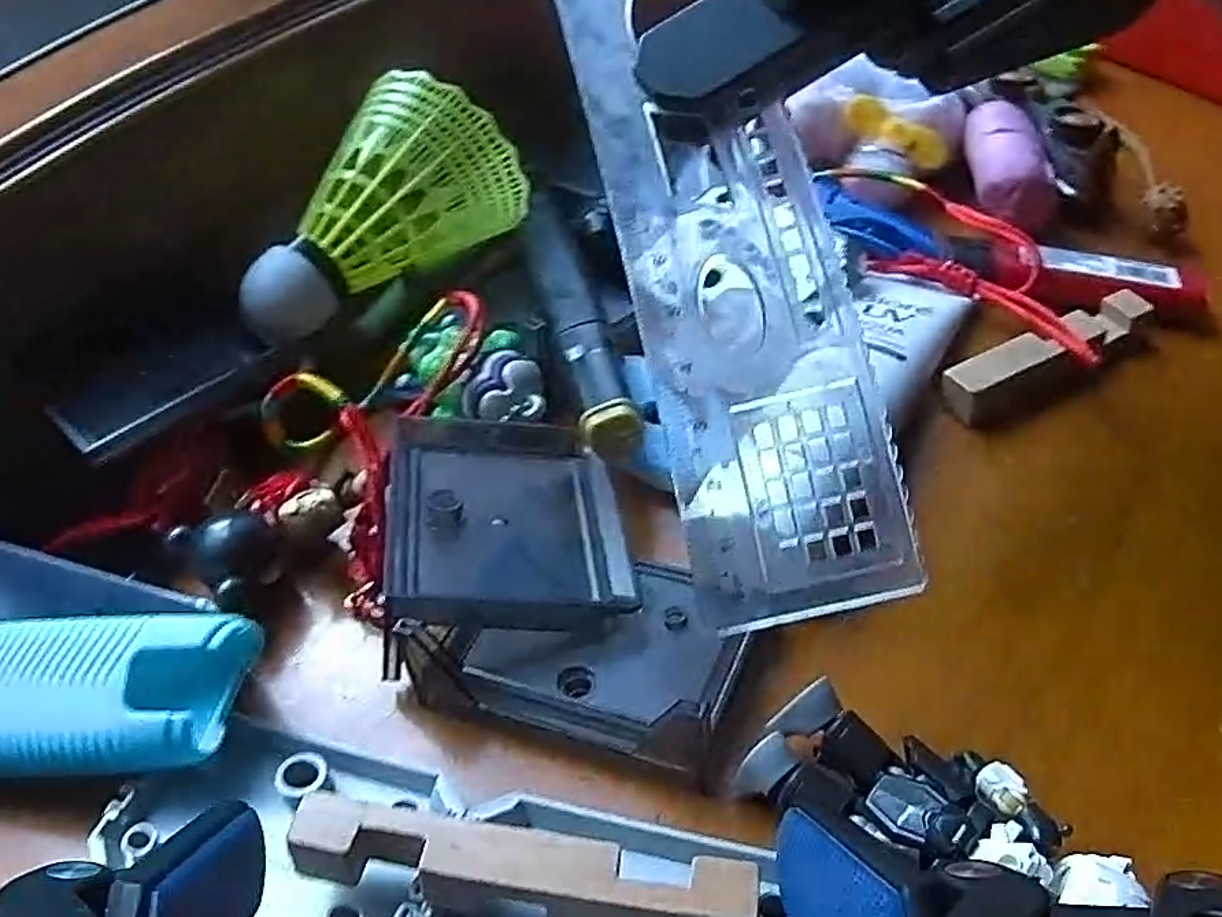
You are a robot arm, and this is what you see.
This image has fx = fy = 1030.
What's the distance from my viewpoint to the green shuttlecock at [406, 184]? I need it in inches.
roughly 10.7 inches

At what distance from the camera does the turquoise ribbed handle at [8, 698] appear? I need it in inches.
roughly 7.7 inches

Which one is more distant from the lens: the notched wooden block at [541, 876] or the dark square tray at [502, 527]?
the dark square tray

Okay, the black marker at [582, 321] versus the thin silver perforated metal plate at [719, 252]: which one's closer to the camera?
the thin silver perforated metal plate

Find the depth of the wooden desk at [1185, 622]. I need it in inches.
roughly 7.4 inches

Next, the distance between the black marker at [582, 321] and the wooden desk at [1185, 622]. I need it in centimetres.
roughly 15.9 centimetres

